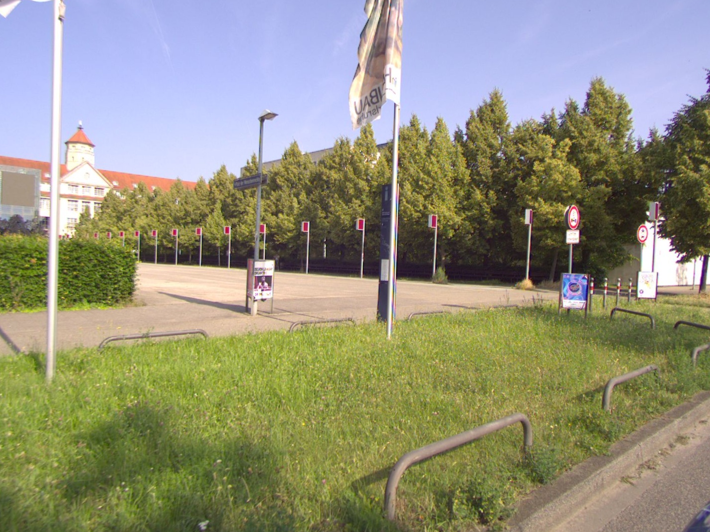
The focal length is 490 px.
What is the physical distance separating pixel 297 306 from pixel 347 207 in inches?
974

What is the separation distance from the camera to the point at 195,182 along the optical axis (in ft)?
231

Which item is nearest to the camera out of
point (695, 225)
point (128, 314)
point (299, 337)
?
point (299, 337)

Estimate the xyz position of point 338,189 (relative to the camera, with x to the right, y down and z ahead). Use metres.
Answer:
(-1.34, -5.86, 39.17)

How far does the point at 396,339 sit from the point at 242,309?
546 cm

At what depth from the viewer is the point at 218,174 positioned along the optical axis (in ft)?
208

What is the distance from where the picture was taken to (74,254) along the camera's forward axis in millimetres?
10629

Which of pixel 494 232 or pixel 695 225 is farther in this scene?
pixel 494 232

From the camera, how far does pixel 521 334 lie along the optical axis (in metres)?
8.54

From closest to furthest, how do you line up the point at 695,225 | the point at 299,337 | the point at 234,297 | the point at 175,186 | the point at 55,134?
the point at 55,134 < the point at 299,337 < the point at 234,297 < the point at 695,225 < the point at 175,186

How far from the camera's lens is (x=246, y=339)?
750cm

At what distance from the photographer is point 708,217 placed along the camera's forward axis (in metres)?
22.2

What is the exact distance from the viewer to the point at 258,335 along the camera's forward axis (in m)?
7.92

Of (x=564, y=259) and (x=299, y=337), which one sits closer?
(x=299, y=337)

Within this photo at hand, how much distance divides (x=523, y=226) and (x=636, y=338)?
20223 mm

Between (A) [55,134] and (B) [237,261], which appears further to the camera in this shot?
(B) [237,261]

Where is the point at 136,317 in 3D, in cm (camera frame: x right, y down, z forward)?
(-457, 103, 1005)

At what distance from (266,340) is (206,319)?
3517 mm

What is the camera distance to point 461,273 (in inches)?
1453

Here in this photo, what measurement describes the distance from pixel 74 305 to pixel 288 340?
6.10 metres

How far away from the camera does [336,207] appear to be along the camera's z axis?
3728 cm

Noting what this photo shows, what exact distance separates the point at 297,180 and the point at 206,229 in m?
12.2

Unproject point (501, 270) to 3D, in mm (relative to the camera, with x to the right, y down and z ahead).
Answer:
(10066, 286, 35137)
